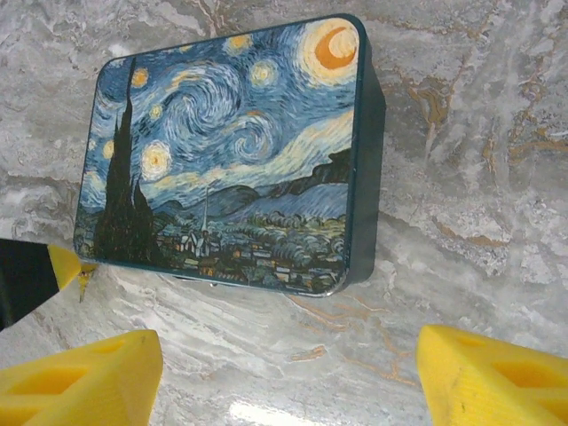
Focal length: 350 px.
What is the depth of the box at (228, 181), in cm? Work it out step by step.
Physical span ≈ 12.6 cm
Edges: (221, 283), (240, 36)
Span in pixels = √((240 − 221)² + (283 − 36)²) = 248 px
Depth = focal length × physical span ÷ span in pixels = 350 × 12.6 ÷ 248 = 17.8 cm
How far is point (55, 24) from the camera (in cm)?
38.3
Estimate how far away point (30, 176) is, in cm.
36.6
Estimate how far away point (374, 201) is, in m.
0.20
